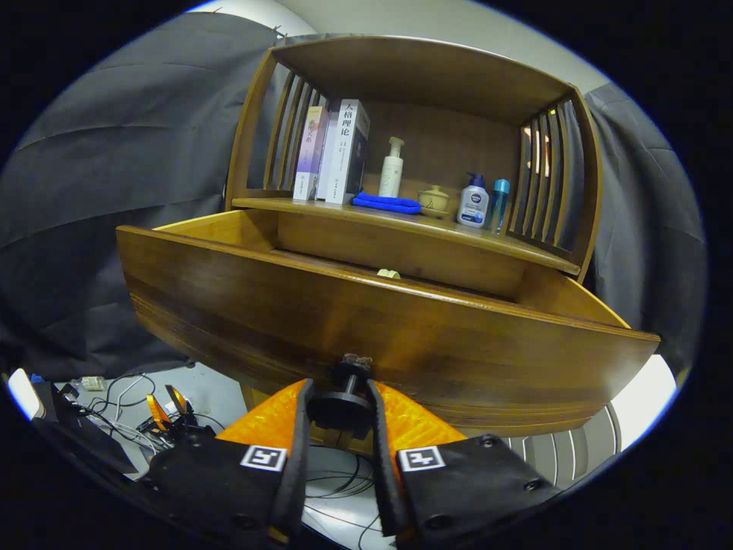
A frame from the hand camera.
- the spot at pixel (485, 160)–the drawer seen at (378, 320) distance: 24.8 inches
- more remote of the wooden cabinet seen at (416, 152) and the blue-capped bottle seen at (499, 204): the wooden cabinet
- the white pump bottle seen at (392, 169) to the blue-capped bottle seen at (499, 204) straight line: 10.0 inches
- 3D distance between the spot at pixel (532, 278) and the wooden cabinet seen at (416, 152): 17.5 inches
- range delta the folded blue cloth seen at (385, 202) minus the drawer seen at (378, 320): 13.4 inches
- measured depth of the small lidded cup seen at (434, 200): 20.0 inches
